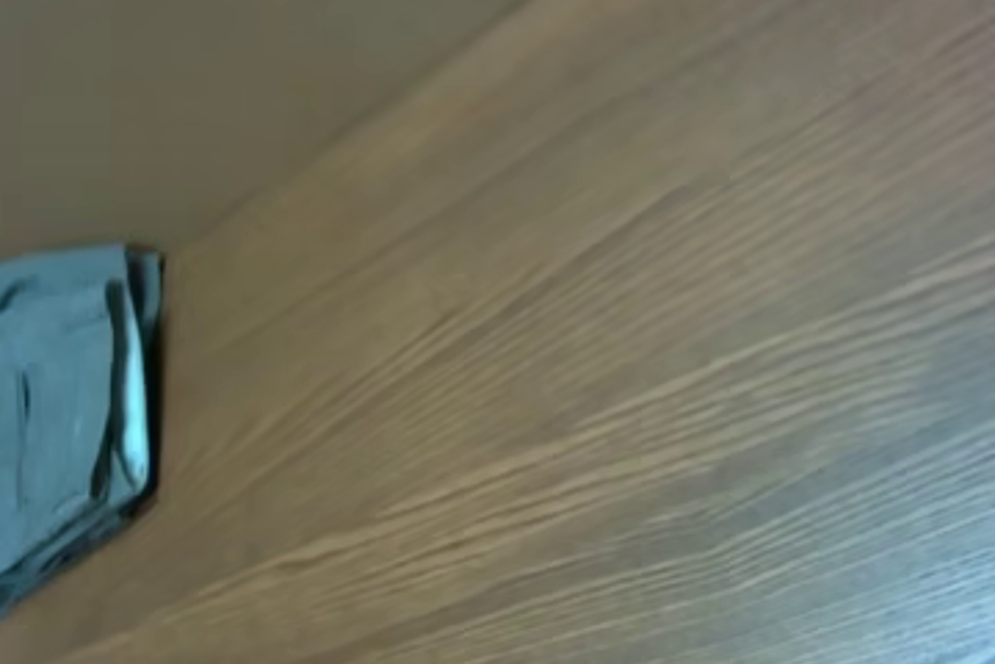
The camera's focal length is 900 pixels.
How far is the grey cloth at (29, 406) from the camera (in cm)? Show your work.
Actual span ~ 30.2 cm
Edges: (19, 599), (37, 256)
Span in the image = sqrt((37 - 19)**2 + (599 - 256)**2) = 343 px
Distance = focal length * actual span / span in the image = 900 * 30.2 / 343 = 79.2 cm
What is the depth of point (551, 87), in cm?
61.4
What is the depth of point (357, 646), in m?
0.50
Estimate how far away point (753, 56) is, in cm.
51.5
